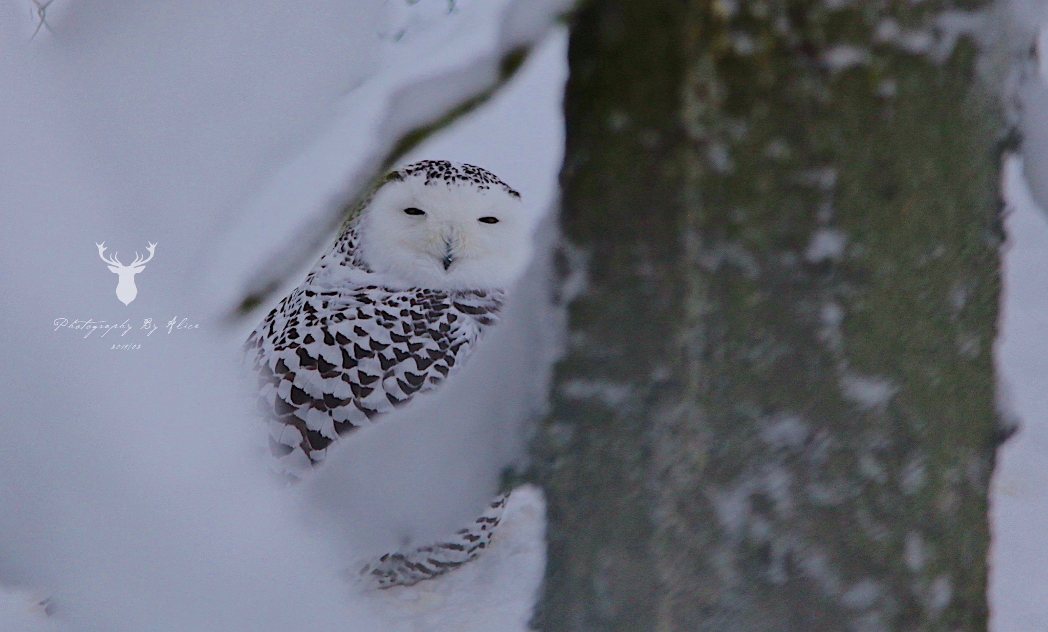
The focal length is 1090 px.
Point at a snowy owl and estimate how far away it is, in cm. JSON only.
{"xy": [392, 327], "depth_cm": 107.7}
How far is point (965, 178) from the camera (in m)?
0.65
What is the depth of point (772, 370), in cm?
64.3
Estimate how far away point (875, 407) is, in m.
0.65
